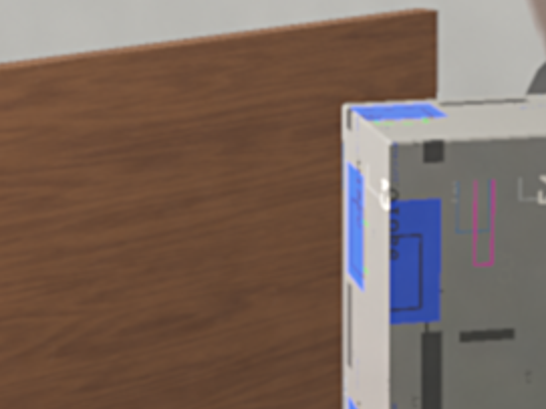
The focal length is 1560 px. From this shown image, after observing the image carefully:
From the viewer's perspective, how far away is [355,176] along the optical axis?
1.726 feet

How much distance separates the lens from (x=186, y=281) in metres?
1.059

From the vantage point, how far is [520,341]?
0.503 m

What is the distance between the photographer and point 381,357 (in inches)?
19.90

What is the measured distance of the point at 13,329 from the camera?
98.1cm
